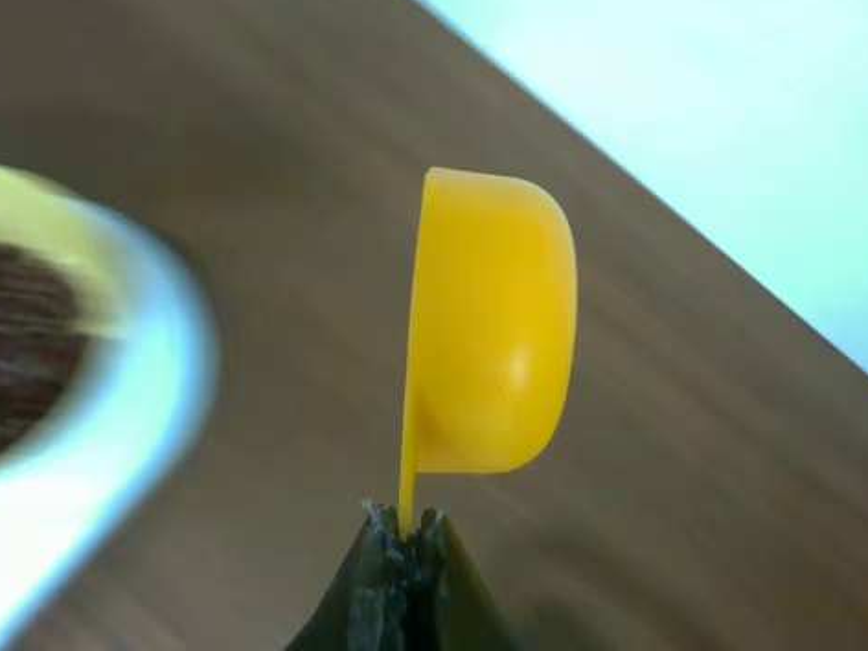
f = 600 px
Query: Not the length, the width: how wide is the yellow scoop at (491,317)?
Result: 1.2 inches
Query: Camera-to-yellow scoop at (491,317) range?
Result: 4.1 inches
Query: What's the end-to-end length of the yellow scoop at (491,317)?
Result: 2.3 inches
